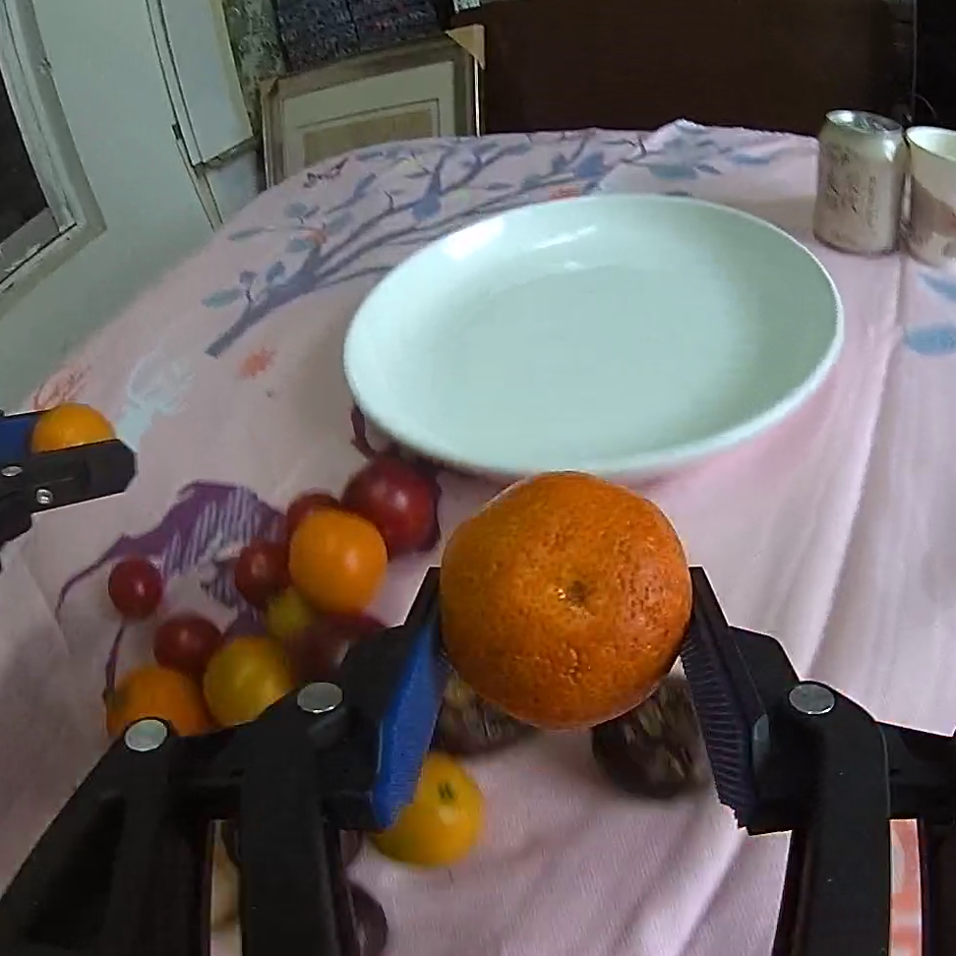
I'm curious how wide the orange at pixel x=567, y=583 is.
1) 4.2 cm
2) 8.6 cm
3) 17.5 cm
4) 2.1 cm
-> 1
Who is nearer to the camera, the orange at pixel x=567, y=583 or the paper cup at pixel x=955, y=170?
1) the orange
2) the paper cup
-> 1
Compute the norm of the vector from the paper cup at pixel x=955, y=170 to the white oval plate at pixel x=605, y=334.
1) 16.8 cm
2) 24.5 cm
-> 2
